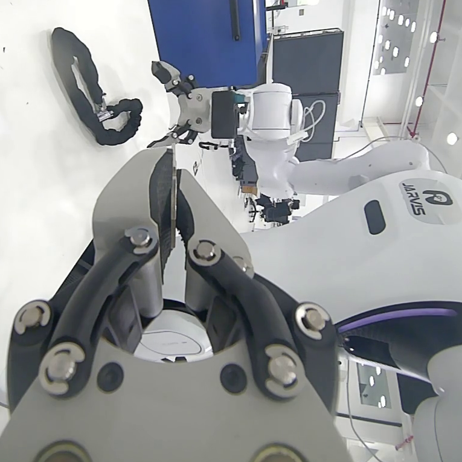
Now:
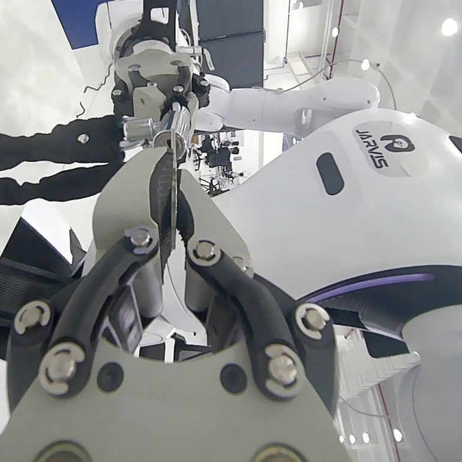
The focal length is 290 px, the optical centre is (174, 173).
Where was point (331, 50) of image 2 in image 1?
[414, 119]
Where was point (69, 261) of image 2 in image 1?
hidden
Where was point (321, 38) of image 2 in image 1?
[403, 106]
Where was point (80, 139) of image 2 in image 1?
moved
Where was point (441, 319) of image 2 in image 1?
[461, 356]
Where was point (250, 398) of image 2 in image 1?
on the gripper
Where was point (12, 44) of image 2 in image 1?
[129, 85]
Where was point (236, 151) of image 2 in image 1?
[296, 207]
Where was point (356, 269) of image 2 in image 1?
[387, 299]
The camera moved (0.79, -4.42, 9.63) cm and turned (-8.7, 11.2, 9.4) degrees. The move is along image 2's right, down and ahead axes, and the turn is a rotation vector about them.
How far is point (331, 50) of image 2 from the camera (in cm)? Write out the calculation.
In image 1: (414, 119)
Lens distortion: too large to triangulate
Estimated depth ≈ 617.6 cm
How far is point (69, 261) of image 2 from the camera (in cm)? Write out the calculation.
In image 1: hidden, so can't triangulate
Estimated depth ≈ 92.4 cm
